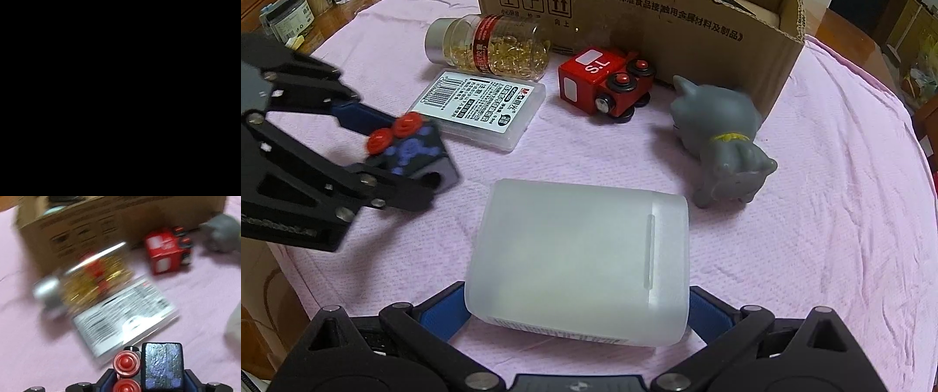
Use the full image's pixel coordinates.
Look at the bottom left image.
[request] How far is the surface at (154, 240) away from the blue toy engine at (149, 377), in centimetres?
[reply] 14.4
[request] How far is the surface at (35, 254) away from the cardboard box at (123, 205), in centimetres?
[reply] 9.7
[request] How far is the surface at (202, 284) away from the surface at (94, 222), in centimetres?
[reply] 12.5
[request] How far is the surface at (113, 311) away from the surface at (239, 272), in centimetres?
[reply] 14.7
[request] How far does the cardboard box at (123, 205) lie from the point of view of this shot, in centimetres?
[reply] 20.3
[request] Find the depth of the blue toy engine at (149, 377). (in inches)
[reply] 5.0
